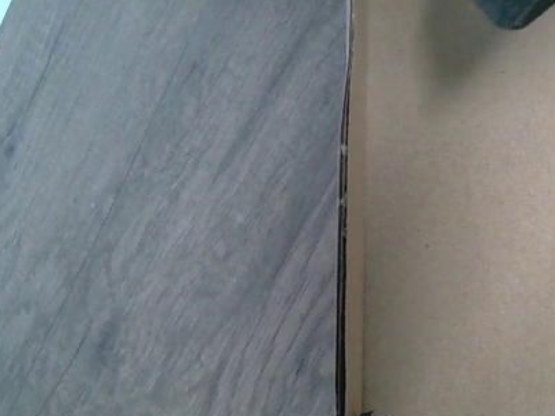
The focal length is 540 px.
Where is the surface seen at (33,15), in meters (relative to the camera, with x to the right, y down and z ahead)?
(-0.189, -0.149, 0.457)

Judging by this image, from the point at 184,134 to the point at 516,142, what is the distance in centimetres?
19.6

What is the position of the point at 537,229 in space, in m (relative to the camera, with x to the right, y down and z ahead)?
(0.095, 0.008, 0.185)

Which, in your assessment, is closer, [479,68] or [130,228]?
[479,68]

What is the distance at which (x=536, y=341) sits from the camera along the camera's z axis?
0.176 m

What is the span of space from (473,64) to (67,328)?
0.966 ft

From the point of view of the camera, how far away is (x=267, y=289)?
270mm

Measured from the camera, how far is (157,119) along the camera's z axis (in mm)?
345

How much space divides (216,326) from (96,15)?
249mm

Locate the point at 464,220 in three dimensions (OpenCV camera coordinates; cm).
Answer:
(7.1, 0.5, 19.7)

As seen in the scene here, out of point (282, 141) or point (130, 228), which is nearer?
point (282, 141)

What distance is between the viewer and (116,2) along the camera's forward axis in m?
0.393

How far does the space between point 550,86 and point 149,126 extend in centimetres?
23.7

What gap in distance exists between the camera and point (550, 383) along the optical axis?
0.560 ft

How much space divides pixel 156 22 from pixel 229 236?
0.524ft

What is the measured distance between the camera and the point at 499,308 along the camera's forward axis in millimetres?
183

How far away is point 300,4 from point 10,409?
329mm

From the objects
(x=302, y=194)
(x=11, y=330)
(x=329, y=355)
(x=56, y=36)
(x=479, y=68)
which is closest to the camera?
(x=479, y=68)

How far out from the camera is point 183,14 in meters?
0.349

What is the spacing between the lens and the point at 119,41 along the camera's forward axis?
1.257 feet

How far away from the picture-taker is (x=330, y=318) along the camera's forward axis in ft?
0.803

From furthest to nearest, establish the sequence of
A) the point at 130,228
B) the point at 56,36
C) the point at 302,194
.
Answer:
1. the point at 56,36
2. the point at 130,228
3. the point at 302,194

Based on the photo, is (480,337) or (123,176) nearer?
(480,337)
